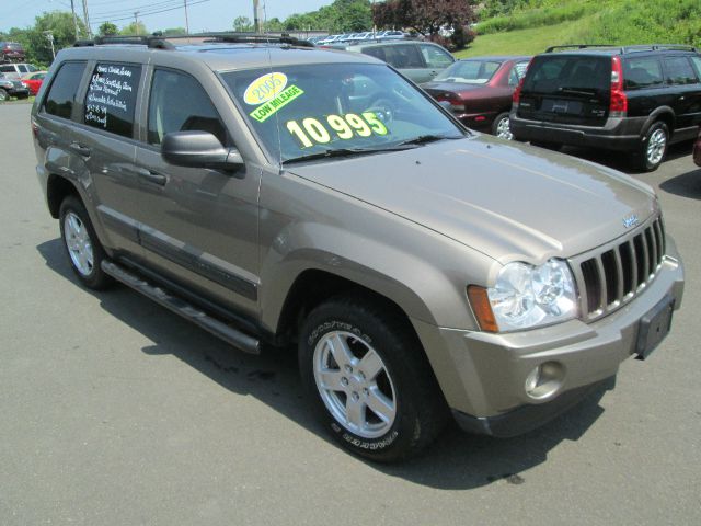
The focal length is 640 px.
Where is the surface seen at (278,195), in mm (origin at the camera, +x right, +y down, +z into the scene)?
(-345, -324, 3076)

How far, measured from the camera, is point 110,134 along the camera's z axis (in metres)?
4.30

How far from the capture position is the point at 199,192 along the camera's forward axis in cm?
349

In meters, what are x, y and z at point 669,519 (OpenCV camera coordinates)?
(1.28, 1.03, 2.57)

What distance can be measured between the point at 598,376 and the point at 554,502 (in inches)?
22.8

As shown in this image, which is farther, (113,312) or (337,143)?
(113,312)

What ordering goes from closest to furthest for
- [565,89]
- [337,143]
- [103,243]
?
[337,143]
[103,243]
[565,89]

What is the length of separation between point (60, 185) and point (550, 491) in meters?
4.38

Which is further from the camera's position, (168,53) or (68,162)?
(68,162)

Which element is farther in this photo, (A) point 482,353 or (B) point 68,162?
(B) point 68,162

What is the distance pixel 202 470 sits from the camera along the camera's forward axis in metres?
2.96

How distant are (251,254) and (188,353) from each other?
1.20 meters

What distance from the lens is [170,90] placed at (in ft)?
12.5

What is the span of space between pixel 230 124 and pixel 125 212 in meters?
1.31

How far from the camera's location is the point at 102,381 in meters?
3.80

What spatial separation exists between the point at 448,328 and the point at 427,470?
0.85m

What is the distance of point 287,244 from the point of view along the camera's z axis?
3010 mm

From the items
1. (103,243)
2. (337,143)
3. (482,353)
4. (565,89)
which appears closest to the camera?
(482,353)

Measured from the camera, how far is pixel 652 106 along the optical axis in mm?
8891

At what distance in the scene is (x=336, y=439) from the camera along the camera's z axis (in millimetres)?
3139

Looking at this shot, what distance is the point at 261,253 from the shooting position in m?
3.19

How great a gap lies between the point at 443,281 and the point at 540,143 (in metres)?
8.29

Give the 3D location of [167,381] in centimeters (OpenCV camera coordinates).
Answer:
(-108, 70, 378)
